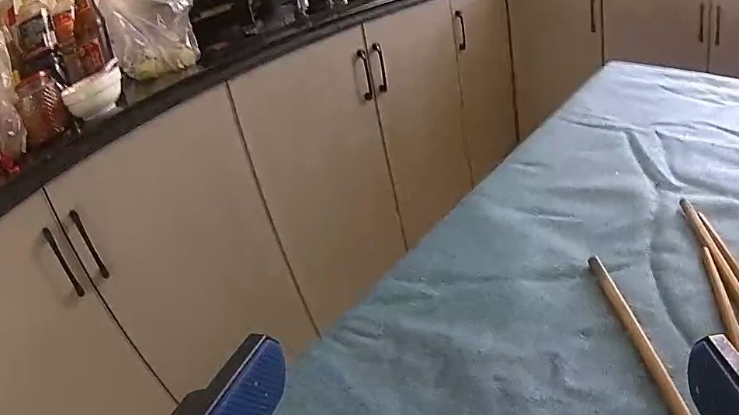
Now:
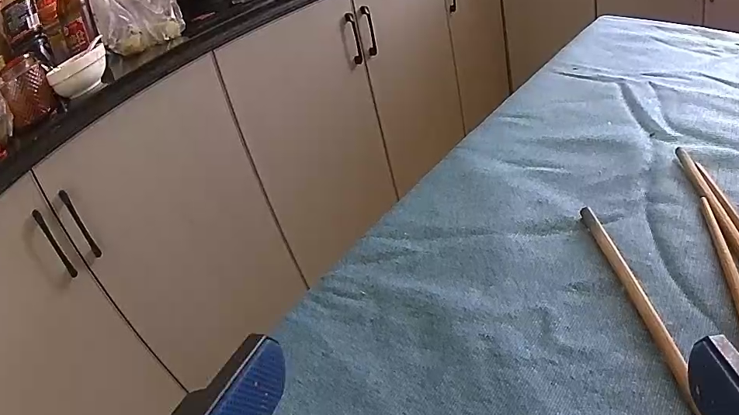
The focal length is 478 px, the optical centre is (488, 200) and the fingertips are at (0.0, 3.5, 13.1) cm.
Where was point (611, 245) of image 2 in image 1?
[616, 293]
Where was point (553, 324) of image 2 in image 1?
[562, 367]
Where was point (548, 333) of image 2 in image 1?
[557, 375]
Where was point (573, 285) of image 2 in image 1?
[580, 330]
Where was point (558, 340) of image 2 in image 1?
[566, 382]
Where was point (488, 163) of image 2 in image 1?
[500, 211]
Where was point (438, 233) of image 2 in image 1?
[452, 278]
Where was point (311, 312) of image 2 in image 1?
[330, 349]
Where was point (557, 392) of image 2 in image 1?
out of view
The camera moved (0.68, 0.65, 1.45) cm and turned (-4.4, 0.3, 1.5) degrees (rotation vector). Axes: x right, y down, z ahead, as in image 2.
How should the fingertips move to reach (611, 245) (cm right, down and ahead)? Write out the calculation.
In image 1: (616, 293)
Lens distortion: small
With the camera's turn undone = (616, 293) rotated by (4.4, -0.3, -1.5) degrees = (614, 252)
Disparity in y = 252 − 245 = 7 px, too small to triangulate
Depth ≈ 25.7 cm
Right of the camera ≈ 6.8 cm
Down from the camera ≈ 2.5 cm
From the fingertips = (right, down, depth) − fingertips = (6.8, 2.5, 25.7) − (0.0, 3.5, 13.1) = (6.8, -1.0, 12.6) cm
Would the fingertips close on that exact spot? no
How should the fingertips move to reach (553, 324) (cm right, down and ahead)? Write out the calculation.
In image 1: (562, 367)
Lens distortion: small
With the camera's turn undone = (562, 367) rotated by (4.4, -0.3, -1.5) degrees = (562, 325)
Disparity in x = 562 − 553 = 9 px, too small to triangulate
Depth ≈ 22.3 cm
Right of the camera ≈ 3.2 cm
Down from the camera ≈ 6.0 cm
From the fingertips = (right, down, depth) − fingertips = (3.2, 6.0, 22.3) − (0.0, 3.5, 13.1) = (3.2, 2.5, 9.2) cm
Would the fingertips close on that exact spot? no
